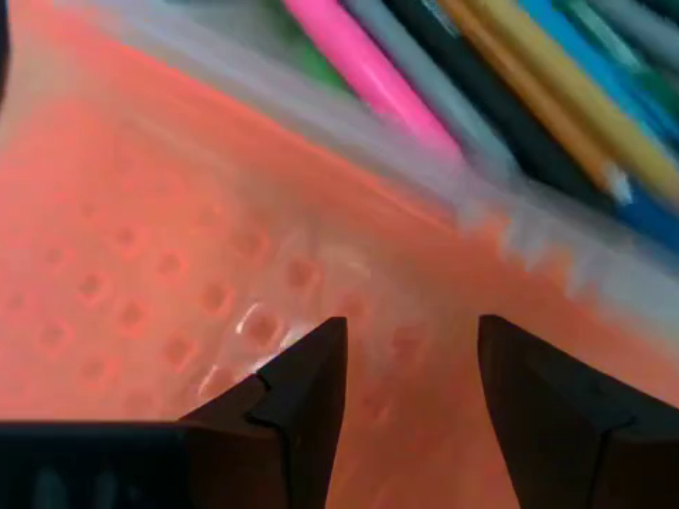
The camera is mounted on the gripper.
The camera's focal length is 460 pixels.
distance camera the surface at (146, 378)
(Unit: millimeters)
~136 mm
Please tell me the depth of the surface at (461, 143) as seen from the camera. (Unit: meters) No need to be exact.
~0.12 m
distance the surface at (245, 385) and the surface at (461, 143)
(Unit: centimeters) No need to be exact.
~8 cm
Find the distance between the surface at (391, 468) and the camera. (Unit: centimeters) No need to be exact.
~11 cm
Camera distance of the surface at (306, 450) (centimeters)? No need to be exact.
~7 cm
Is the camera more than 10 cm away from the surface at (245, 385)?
No
